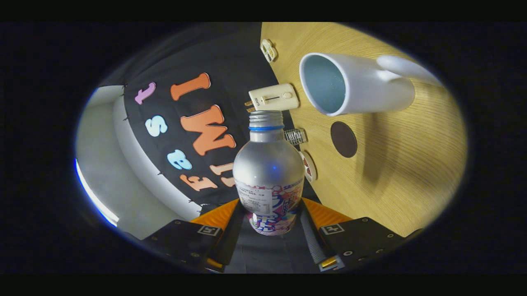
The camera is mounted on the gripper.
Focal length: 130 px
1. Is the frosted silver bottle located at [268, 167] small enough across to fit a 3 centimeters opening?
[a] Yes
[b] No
b
